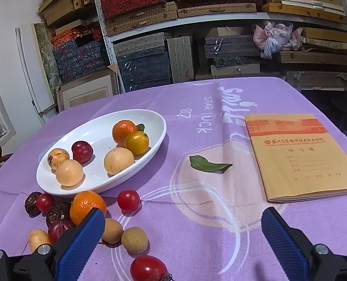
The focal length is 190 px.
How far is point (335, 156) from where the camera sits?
0.675ft

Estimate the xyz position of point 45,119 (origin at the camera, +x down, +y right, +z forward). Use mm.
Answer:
(-211, -1136, 1407)

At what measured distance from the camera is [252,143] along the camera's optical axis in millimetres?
281

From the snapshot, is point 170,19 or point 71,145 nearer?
point 71,145

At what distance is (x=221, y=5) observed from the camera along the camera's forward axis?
3.284 ft

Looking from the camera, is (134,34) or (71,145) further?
(134,34)

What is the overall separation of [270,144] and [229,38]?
3.774 feet

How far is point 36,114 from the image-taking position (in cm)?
132.0

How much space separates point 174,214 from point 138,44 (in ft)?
4.48

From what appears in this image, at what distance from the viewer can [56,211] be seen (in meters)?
0.21

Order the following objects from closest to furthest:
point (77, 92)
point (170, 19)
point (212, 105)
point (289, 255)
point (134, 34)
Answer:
1. point (289, 255)
2. point (212, 105)
3. point (170, 19)
4. point (134, 34)
5. point (77, 92)

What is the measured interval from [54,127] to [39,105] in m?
1.05

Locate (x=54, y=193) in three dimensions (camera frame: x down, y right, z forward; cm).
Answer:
(6.9, -16.4, 21.7)

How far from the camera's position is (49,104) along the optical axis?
4.739 feet

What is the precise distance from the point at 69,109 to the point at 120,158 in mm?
683

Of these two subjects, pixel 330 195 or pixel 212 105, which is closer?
pixel 330 195

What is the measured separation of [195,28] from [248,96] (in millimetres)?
1067

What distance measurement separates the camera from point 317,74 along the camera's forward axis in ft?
3.25

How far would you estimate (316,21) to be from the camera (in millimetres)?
859

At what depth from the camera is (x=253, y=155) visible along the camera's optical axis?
259 millimetres

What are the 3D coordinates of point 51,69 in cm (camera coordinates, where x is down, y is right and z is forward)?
(-68.5, -113.1, 141.9)

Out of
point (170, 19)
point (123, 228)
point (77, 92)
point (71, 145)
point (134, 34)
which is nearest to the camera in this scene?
point (123, 228)

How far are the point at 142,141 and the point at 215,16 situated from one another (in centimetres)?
118.3
